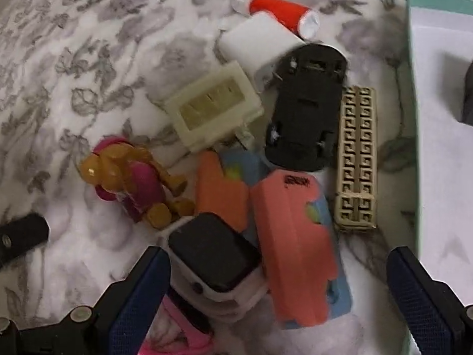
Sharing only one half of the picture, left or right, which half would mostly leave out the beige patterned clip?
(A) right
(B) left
(B) left

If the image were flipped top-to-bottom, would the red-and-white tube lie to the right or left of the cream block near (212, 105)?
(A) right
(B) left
(A) right

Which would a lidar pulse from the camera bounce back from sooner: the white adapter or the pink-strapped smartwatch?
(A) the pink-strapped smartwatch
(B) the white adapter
(A) the pink-strapped smartwatch

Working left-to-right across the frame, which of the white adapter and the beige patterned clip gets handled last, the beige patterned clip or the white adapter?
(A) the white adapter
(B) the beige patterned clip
(B) the beige patterned clip

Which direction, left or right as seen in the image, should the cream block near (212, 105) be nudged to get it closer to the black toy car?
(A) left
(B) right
(B) right

